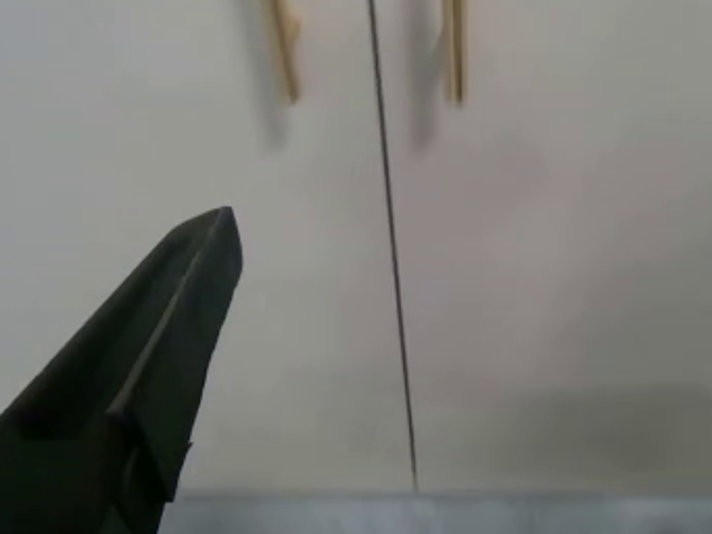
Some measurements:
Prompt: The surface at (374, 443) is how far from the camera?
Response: Its depth is about 61.3 centimeters.

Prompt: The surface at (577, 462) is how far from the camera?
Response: Its depth is about 62.0 centimeters.

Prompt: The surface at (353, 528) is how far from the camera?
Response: Its depth is about 78.7 centimeters.

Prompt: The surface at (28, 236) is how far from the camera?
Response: Its depth is about 44.5 centimeters.

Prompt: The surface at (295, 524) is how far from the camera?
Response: Its depth is about 80.2 centimeters.

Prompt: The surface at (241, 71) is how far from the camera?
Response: Its depth is about 34.6 centimeters.

